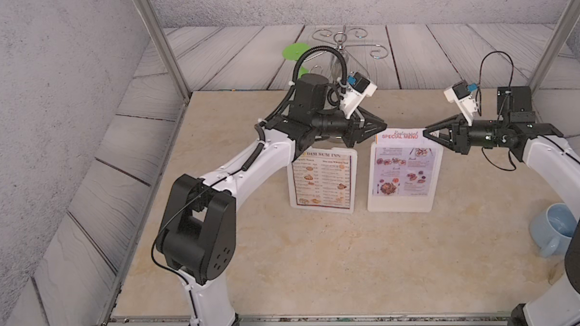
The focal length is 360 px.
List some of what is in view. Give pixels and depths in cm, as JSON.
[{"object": "dim sum inn menu", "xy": [323, 178], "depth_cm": 88.3}, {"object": "chrome glass holder stand", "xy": [341, 40], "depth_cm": 91.0}, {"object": "green plastic wine glass", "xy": [292, 53], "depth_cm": 94.0}]
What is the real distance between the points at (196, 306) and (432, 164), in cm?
56.5
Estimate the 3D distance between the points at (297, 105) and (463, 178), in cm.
56.0
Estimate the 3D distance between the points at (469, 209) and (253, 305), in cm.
58.1
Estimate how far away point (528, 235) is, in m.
0.913
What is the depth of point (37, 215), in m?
0.655
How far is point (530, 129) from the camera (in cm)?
65.1
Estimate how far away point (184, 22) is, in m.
1.069
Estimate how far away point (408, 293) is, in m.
0.827
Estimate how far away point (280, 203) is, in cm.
97.1
